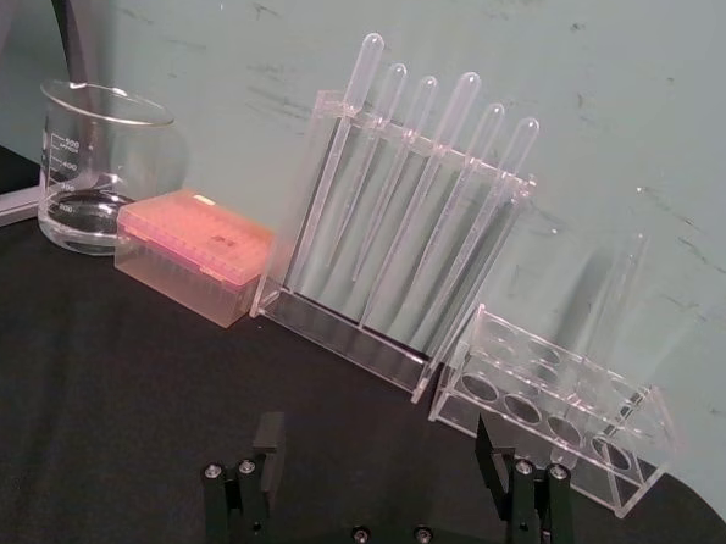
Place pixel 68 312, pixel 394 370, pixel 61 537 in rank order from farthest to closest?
pixel 394 370 > pixel 68 312 > pixel 61 537

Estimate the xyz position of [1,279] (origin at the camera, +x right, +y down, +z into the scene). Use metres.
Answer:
(-0.252, 0.006, 0.330)

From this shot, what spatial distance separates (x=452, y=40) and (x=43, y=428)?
1.162ft

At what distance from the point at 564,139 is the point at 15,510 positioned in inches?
15.28

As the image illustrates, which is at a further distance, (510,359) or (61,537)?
(510,359)

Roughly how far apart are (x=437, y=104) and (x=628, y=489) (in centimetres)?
32.2

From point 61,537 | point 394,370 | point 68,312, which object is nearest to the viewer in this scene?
point 61,537

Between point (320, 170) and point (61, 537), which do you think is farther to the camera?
point (320, 170)

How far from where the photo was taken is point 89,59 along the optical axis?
1.281 feet

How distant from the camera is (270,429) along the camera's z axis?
0.150 m

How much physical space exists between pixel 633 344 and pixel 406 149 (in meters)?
0.240

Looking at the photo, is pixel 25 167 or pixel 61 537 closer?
pixel 61 537

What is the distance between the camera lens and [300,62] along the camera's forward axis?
1.258 feet

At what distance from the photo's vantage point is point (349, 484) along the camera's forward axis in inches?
11.25

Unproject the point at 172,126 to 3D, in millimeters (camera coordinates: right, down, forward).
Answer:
(-174, -133, 437)

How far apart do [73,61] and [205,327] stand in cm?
24.5

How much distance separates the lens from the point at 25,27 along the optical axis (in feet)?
1.462

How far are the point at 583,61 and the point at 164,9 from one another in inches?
13.21

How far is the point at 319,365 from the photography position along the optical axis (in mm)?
373

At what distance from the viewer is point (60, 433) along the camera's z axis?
25.0 centimetres

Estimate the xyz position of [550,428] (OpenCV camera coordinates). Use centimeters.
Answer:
(14.5, 12.1, 36.9)

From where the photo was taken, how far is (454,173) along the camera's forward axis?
0.376 m

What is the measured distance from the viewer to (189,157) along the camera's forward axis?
0.443m
